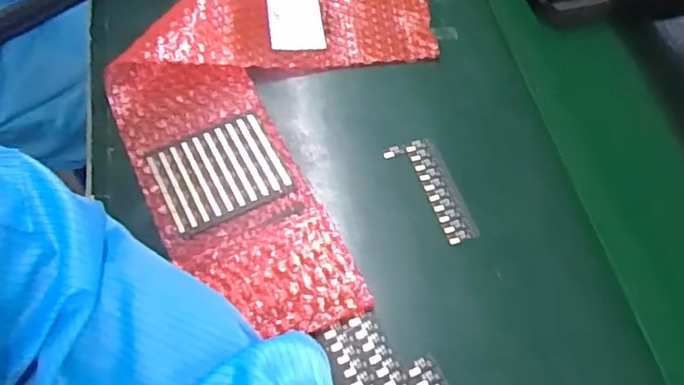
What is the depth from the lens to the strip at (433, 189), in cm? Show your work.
Opposite edges: (403, 144), (474, 237)
True size across the line of sight ~ 9.5 cm
Size in the image = sqrt((474 - 403)**2 + (237 - 144)**2) = 117 px
Focal length ~ 620 px
Depth = focal length * true size / size in the image = 620 * 9.5 / 117 = 50.3 cm
